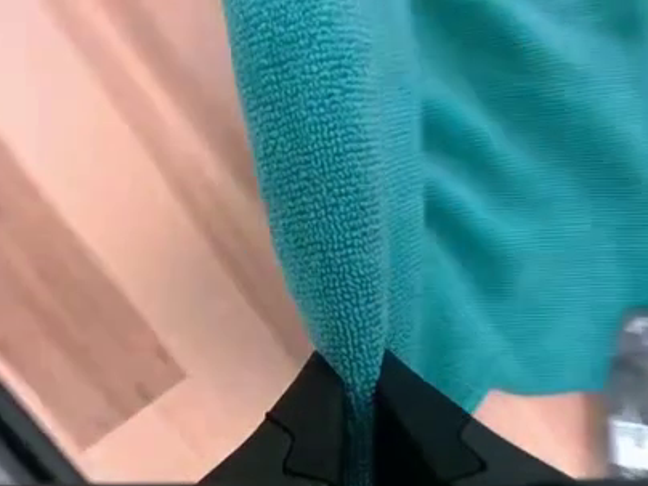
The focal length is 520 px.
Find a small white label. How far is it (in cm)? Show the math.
Pixel: (634, 437)
Edge pixels: (633, 469), (640, 424)
Apparent size = √((640 − 633)² + (469 − 424)²) = 46 px
Real size ≈ 1.5 cm
Distance = focal length × real size ÷ apparent size = 520 × 1.5 ÷ 46 = 17.0 cm
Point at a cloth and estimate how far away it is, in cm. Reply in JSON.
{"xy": [509, 159], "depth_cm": 16.0}
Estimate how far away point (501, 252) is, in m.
0.161
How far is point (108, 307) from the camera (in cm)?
16.8
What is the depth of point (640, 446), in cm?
17.2
